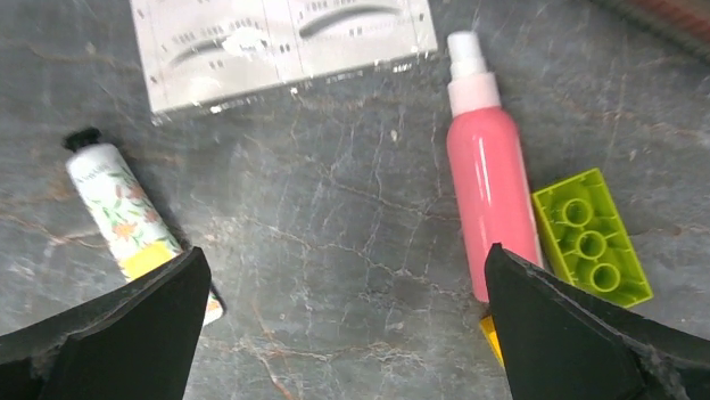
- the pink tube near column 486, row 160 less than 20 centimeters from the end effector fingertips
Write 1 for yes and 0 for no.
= 1
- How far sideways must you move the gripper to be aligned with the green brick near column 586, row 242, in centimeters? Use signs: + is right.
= 11.1
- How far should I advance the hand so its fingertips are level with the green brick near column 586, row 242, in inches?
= 1.9
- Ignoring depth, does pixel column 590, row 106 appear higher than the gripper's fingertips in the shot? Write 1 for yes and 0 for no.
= 1
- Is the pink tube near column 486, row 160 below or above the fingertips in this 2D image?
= above
